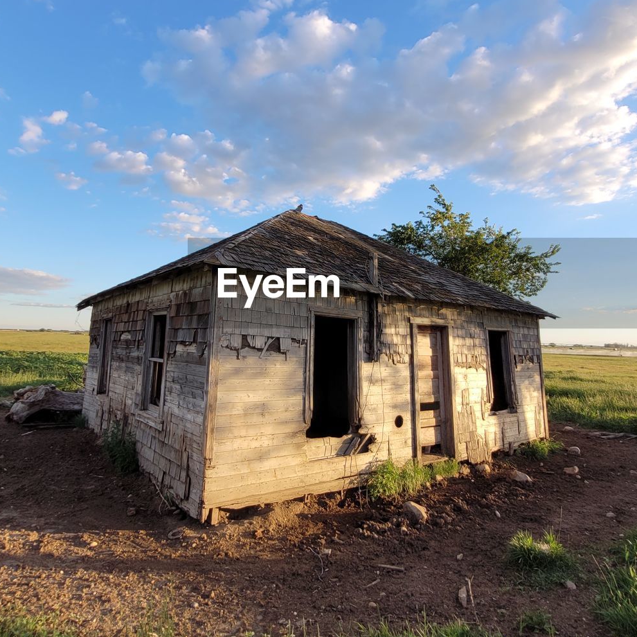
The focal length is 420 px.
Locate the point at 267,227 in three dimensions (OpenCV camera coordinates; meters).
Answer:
(-1.03, -1.85, 8.29)

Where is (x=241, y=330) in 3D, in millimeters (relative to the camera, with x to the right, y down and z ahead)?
(-1133, 154, 6107)

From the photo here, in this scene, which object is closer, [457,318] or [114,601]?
[114,601]

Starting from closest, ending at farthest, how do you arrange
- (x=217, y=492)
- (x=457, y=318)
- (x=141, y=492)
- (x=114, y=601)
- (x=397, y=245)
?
(x=114, y=601) < (x=217, y=492) < (x=141, y=492) < (x=457, y=318) < (x=397, y=245)

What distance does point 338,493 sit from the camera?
7.14m

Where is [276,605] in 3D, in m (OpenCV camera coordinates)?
(-0.43, 2.82, 4.39)

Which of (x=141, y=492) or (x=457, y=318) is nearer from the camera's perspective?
(x=141, y=492)

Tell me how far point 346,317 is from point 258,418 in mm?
2306

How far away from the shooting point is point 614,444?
11.7m

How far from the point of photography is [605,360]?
56.7 meters

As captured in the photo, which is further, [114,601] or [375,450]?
[375,450]

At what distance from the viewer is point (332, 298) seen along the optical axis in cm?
715

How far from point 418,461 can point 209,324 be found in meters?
4.93

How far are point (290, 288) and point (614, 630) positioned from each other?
5.09m

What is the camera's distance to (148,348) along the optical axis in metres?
7.89

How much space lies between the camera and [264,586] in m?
4.71

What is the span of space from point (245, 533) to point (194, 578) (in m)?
1.13

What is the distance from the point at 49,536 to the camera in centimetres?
561

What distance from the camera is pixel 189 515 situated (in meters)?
6.13

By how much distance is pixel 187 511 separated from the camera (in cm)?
611

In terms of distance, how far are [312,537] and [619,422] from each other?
1215cm

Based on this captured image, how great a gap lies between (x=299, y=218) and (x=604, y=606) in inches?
337

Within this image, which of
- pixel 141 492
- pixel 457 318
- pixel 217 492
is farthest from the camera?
pixel 457 318
